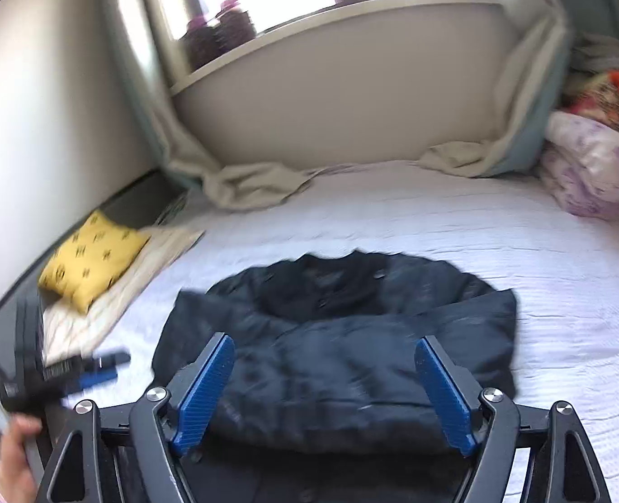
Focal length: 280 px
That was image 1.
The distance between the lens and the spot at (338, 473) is 19.9cm.
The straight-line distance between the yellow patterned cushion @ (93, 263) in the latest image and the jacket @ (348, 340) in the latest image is 82.1cm.
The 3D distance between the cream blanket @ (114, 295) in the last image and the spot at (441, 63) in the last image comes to 118.2cm.
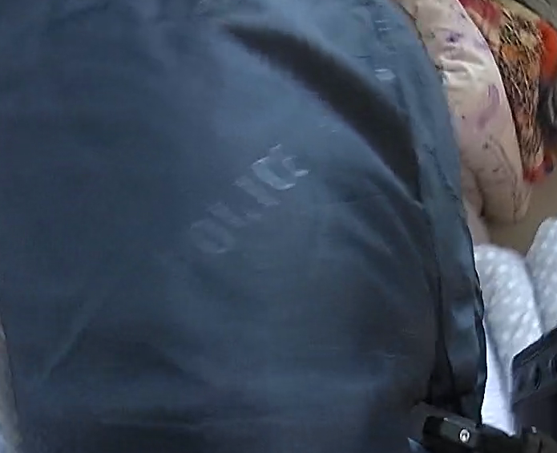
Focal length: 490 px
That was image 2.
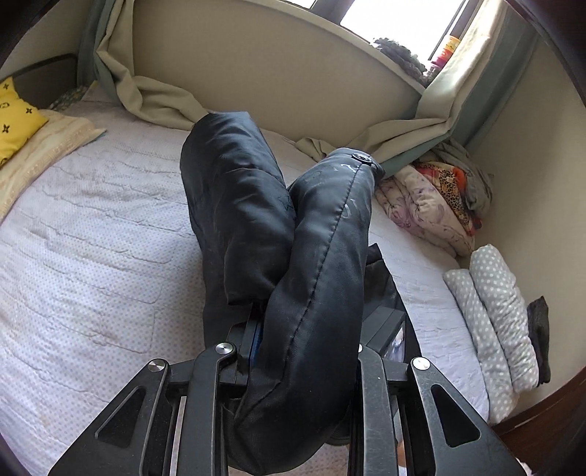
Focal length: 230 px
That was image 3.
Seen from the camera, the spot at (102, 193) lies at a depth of 32.0cm.
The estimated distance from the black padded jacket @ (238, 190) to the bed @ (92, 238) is 31.8cm.
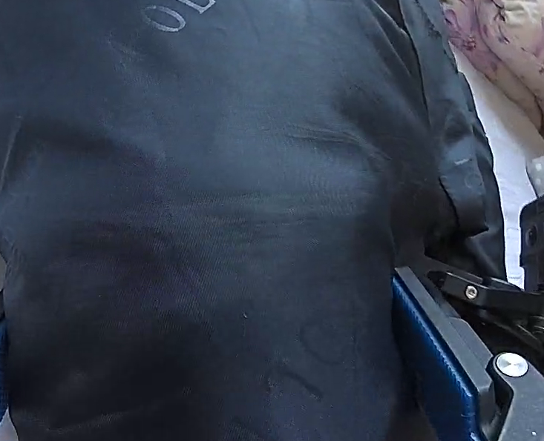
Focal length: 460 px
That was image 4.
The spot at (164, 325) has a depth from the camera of 8.6cm.
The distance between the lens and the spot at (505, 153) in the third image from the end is 76.9cm.
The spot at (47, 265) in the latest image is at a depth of 9.0cm.
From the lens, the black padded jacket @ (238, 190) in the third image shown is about 12.3cm away.
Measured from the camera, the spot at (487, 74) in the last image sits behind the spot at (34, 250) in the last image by 67.1cm.
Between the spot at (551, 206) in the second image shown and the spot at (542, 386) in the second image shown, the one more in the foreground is the spot at (542, 386) in the second image shown.
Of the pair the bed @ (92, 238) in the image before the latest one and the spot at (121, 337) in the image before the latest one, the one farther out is the bed @ (92, 238) in the image before the latest one.
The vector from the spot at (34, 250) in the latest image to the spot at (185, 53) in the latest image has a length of 5.8cm.
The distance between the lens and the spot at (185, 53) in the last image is 10.1cm.
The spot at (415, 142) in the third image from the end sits 20.9cm from the camera.
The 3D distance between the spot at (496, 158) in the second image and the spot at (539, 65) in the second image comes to 18.0cm.
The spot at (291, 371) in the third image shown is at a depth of 6.7cm.
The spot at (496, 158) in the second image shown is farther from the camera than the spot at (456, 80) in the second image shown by 14.7cm.
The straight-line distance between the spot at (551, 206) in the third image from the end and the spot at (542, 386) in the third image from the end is 87.2cm.
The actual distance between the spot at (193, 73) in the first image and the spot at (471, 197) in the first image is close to 105.2cm.
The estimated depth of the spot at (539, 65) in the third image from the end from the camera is 68.6cm.
